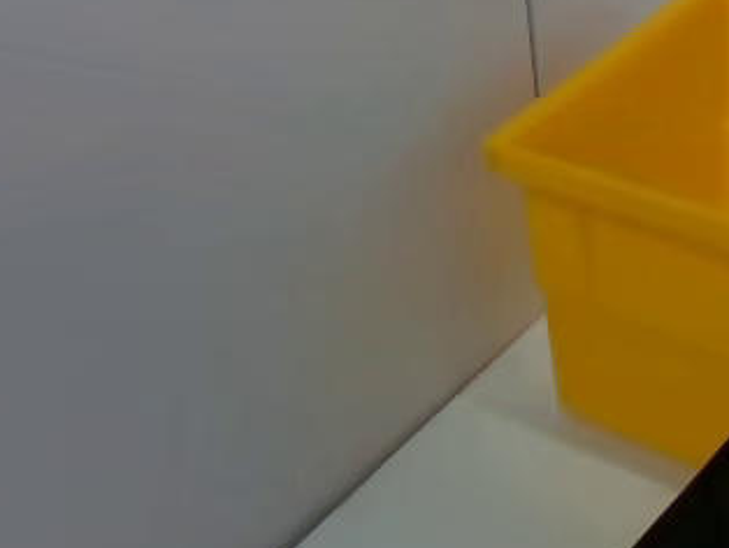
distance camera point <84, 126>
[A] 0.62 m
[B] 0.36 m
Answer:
B
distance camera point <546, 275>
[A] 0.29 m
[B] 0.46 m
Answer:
B
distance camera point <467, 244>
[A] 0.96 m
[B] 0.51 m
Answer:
B
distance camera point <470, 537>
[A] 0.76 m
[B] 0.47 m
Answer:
B
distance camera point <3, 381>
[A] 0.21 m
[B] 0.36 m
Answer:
B
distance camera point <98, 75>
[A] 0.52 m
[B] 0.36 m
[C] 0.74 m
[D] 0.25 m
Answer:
B
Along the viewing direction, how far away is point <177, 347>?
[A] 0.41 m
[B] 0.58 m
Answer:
A
